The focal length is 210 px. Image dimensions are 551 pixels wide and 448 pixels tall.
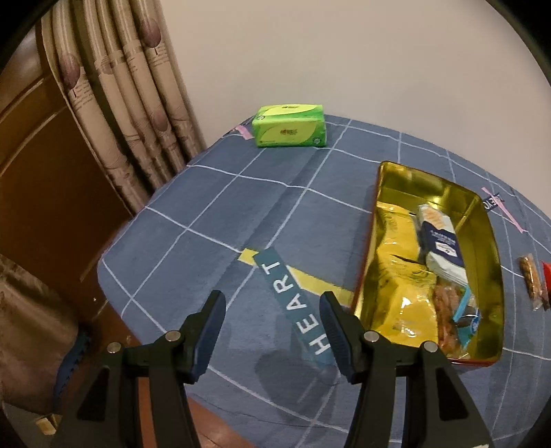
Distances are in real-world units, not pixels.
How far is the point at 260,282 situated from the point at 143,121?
715mm

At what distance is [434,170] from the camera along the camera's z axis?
0.979ft

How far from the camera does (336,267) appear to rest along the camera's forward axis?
0.22 metres

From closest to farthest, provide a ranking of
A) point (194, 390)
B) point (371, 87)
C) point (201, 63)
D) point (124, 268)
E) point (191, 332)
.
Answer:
point (191, 332), point (194, 390), point (124, 268), point (371, 87), point (201, 63)

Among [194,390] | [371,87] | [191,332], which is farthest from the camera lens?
[371,87]

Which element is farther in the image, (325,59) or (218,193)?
(325,59)

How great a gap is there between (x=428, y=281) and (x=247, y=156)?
13.79 inches

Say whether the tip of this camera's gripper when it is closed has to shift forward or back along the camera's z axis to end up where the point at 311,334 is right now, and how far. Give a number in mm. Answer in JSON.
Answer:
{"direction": "forward", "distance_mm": 51}

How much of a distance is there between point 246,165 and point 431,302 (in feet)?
1.11

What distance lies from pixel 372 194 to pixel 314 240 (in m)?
0.12

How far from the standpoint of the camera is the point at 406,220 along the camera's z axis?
225 millimetres

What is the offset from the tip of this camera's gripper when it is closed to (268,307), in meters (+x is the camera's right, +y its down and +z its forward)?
(-0.003, 0.035, 0.072)

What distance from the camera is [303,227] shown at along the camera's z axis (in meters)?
0.26

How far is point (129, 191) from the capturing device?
24.49 inches

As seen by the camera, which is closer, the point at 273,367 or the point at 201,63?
the point at 273,367

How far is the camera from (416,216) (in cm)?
23.5

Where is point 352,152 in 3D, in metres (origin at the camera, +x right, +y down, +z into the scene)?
(0.148, -0.154, 0.344)

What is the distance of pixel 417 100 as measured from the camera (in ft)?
1.02

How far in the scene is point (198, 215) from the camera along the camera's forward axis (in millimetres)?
297

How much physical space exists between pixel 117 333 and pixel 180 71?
1.12m

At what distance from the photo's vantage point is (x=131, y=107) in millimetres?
493

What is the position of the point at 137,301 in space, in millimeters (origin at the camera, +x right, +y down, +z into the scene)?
(-169, 81, 221)

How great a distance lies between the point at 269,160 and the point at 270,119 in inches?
3.10

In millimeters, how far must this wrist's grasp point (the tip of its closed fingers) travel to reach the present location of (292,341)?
81

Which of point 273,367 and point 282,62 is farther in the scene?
point 282,62

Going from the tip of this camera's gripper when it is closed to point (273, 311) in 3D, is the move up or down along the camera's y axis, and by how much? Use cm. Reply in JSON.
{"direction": "down", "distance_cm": 3.8}

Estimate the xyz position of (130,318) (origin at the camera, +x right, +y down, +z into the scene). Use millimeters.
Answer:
(-177, 102, 207)
